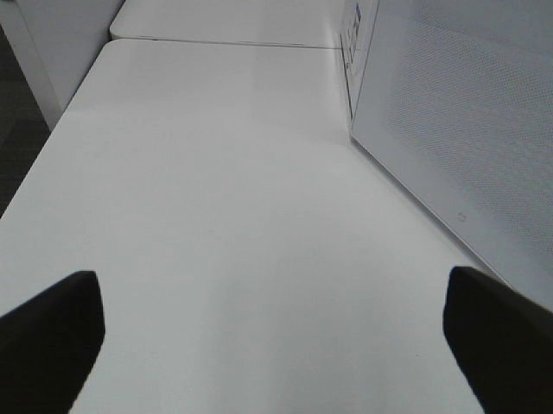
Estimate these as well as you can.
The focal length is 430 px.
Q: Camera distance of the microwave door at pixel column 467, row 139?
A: 38.0 centimetres
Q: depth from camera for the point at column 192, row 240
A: 43.5 centimetres
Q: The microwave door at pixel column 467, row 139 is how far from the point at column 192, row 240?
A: 27.8 centimetres
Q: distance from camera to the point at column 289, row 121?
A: 57.1 centimetres
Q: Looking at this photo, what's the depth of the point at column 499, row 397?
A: 9.7 centimetres
